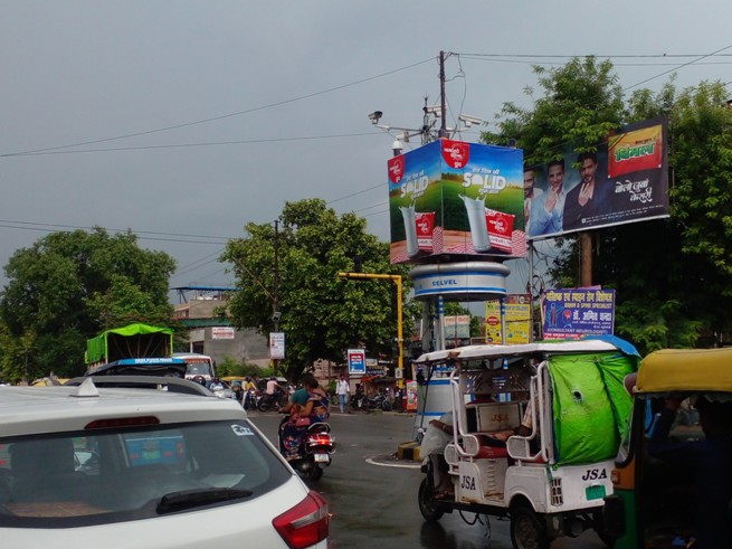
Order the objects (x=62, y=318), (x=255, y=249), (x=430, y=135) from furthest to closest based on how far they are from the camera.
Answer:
(x=62, y=318), (x=255, y=249), (x=430, y=135)

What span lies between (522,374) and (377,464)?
6981 millimetres

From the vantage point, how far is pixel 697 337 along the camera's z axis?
23.5 metres

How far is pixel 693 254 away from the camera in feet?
76.6

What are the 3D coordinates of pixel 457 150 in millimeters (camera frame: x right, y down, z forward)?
(2658, -3575, 22672)

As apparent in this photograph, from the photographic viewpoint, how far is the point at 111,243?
6820cm

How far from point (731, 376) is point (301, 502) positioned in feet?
7.13

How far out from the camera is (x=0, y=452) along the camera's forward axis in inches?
116

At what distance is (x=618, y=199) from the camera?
76.8 feet

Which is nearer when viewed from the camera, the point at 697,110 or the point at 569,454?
the point at 569,454

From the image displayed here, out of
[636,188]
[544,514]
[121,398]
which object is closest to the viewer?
[121,398]

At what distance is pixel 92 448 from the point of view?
3.22m

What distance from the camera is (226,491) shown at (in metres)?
3.20

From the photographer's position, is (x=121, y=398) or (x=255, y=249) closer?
(x=121, y=398)

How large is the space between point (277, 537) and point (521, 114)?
25850 mm

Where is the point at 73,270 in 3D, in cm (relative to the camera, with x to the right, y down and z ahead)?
(-2377, -32, 6597)

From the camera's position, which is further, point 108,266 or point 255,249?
point 108,266

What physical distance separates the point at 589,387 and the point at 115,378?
14.9 ft

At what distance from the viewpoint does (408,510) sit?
10243 mm

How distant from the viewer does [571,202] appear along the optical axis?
82.4 ft

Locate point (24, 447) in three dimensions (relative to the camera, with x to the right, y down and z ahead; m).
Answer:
(-1.27, 0.65, 3.02)

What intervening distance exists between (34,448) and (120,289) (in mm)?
63570

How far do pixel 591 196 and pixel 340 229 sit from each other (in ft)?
57.4
